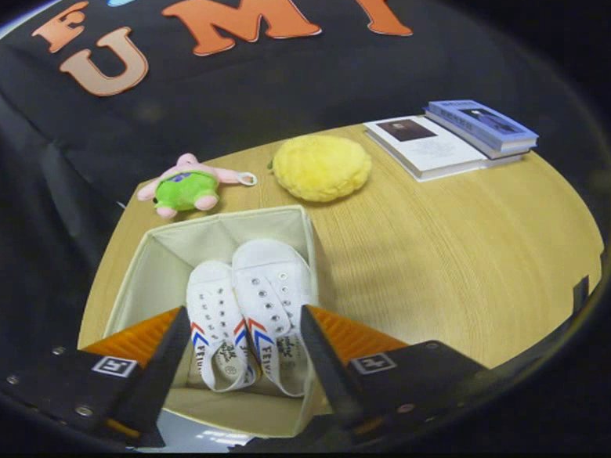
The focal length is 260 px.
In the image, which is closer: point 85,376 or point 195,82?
point 85,376

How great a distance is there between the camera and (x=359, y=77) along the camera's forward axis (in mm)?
613

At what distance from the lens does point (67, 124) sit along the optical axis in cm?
51.0

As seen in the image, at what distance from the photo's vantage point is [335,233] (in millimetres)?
392

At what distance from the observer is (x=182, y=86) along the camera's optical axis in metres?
0.552

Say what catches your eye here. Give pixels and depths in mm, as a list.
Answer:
- wooden table [457, 261]: 314 mm
- open cream fabric storage box [164, 265]: 270 mm
- yellow fluffy cushion [321, 167]: 372 mm

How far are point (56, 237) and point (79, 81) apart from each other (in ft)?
2.177

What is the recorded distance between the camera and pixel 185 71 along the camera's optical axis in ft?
1.690

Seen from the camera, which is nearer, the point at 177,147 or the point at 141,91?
the point at 141,91

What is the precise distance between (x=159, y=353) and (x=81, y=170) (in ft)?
3.366

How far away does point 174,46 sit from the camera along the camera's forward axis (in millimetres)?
442

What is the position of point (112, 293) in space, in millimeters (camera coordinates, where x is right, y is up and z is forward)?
(-364, -150, 380)

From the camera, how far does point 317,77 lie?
601mm

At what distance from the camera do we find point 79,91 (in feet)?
1.452

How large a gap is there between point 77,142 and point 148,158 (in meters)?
0.293

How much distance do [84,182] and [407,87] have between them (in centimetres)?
123.9

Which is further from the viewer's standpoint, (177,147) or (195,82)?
(177,147)

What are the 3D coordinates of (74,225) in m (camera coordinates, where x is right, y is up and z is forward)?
(-0.886, 0.009, 0.703)
